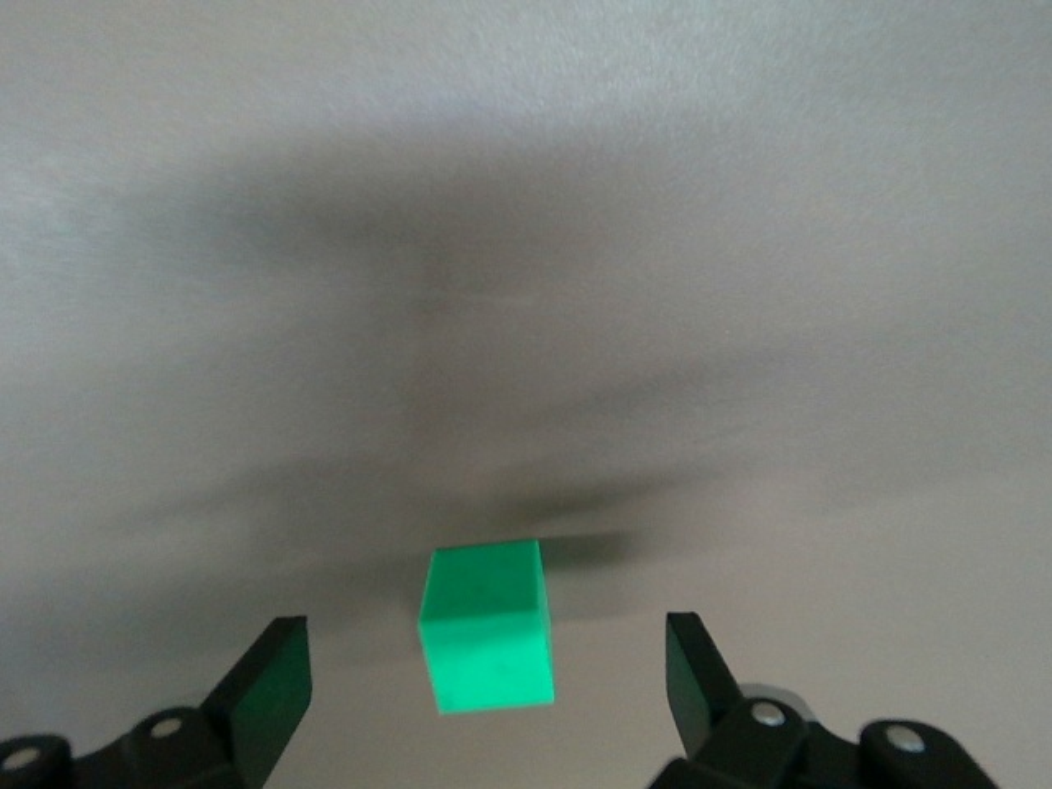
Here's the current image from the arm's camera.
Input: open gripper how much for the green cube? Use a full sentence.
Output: The breadth of the green cube is about 3.6 centimeters.
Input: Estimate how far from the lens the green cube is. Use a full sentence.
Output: Measured from the camera, the green cube is 17.8 centimeters away.
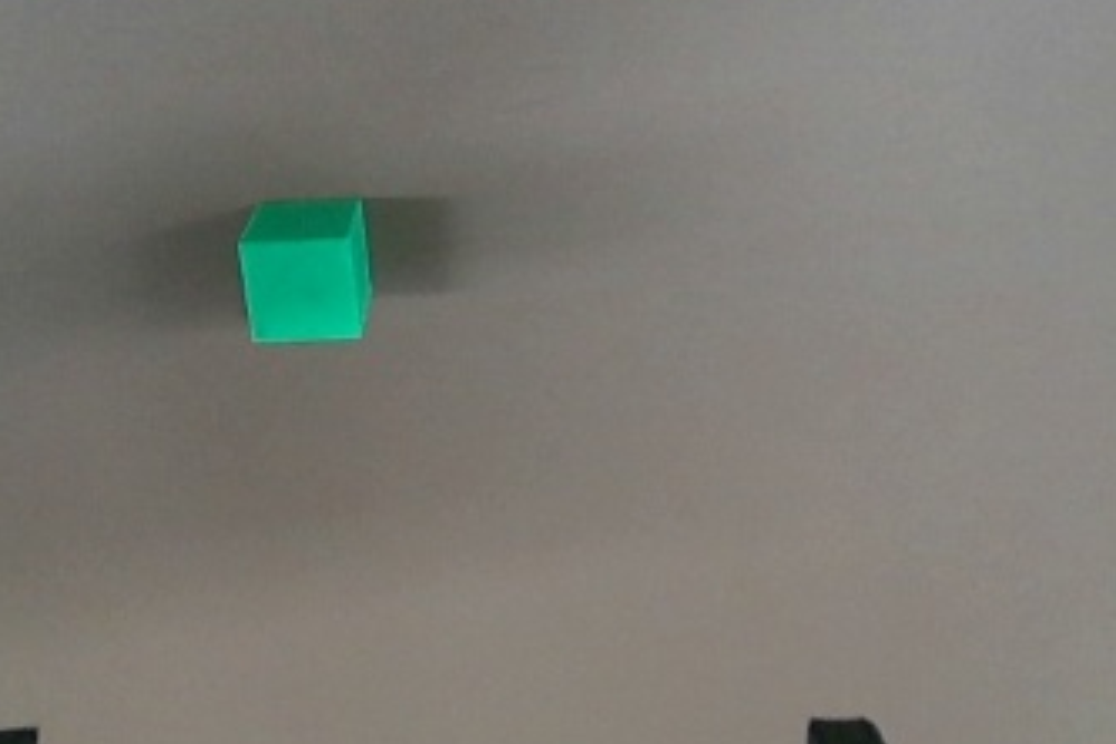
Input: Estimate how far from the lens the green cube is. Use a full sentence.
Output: Measured from the camera, the green cube is 39.6 centimeters away.
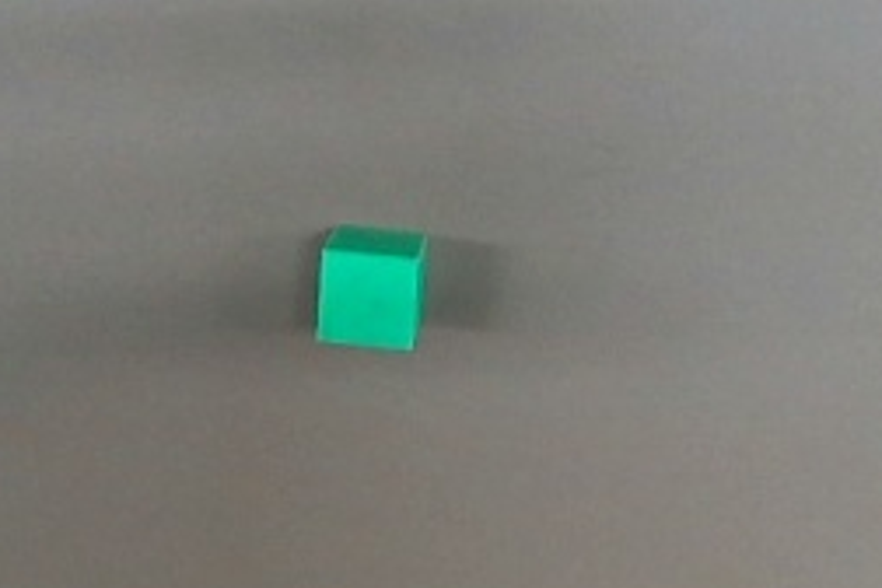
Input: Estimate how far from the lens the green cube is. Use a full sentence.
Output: Measured from the camera, the green cube is 48.1 centimeters away.
